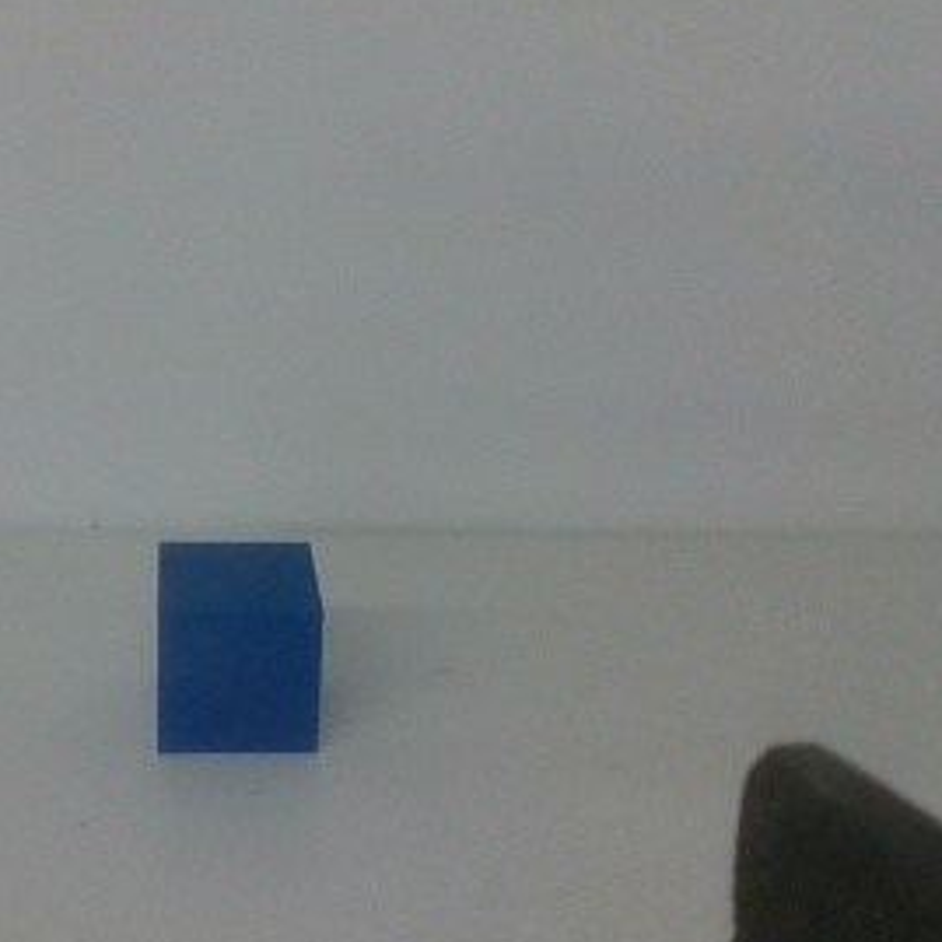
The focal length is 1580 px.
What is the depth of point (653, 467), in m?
0.642
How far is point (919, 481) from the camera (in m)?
0.644
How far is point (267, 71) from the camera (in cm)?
58.2
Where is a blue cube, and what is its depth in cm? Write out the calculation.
Pixel: (239, 593)
Opposite edges: (239, 544), (239, 751)
Apparent size = 751 - 544 = 207 px
True size ~ 6.8 cm
Distance = focal length * true size / apparent size = 1580 * 6.8 / 207 = 51.9 cm
